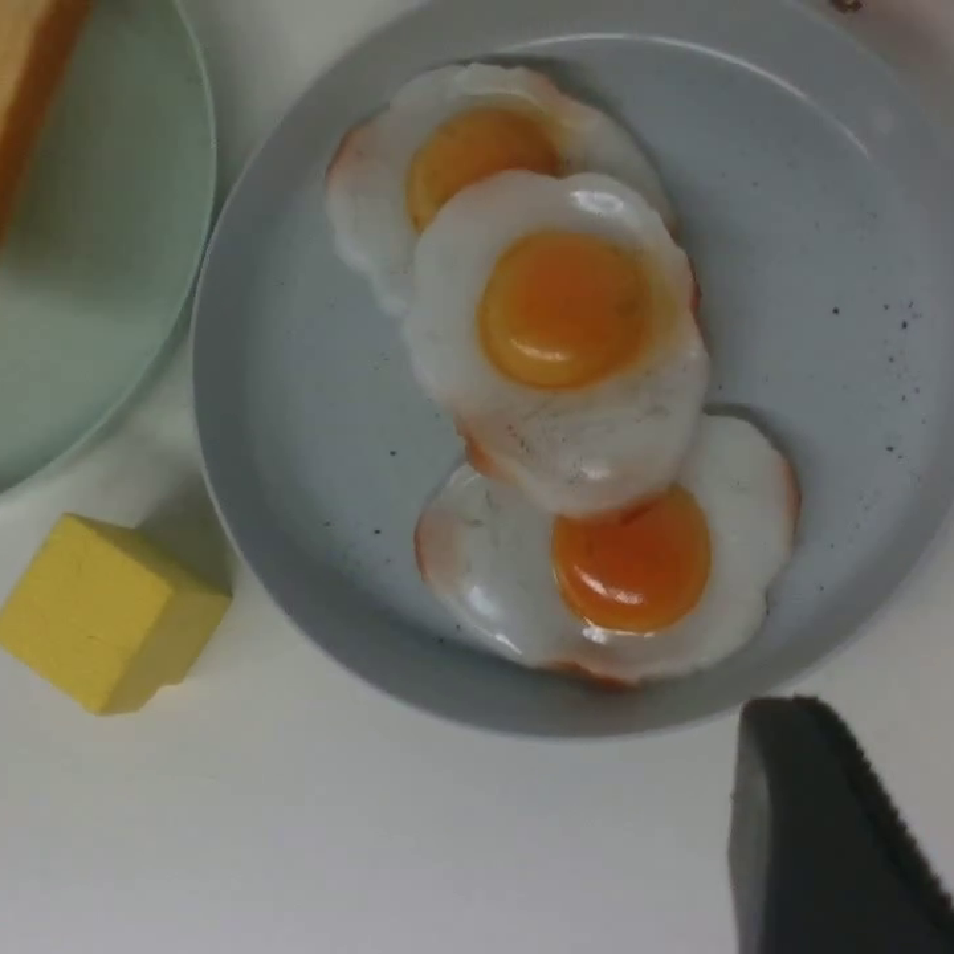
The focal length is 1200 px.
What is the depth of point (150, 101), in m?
0.336
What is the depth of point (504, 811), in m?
0.288
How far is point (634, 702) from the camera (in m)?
0.276
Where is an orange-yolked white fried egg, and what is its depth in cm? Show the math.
Location: (478, 121)
Opposite edges: (332, 222), (613, 121)
Apparent size = sqrt((613 - 332)^2 + (222 - 121)^2) = 299 px
Physical size ≈ 7.6 cm
Distance = focal length * physical size / apparent size = 1200 * 7.6 / 299 = 30.5 cm
